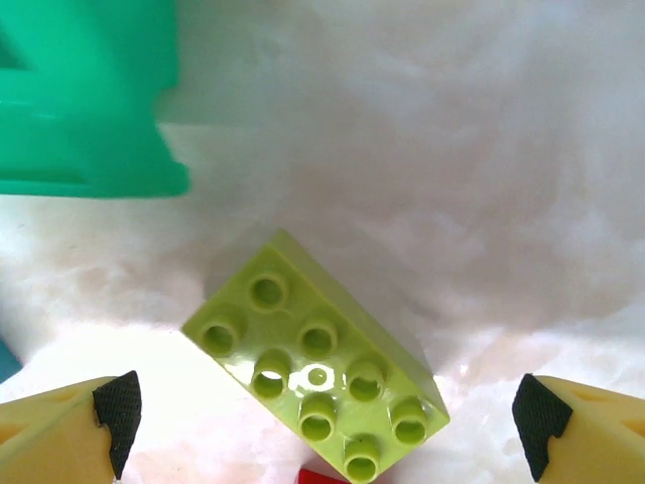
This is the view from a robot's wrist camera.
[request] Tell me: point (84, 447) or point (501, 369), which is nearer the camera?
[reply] point (84, 447)
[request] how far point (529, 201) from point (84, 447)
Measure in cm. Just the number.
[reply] 11.5
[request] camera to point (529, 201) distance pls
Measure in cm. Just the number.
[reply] 10.4
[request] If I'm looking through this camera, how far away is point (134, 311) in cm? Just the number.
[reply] 11.5
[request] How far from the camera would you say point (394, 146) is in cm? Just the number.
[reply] 10.2
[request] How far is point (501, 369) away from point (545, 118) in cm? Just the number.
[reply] 7.0
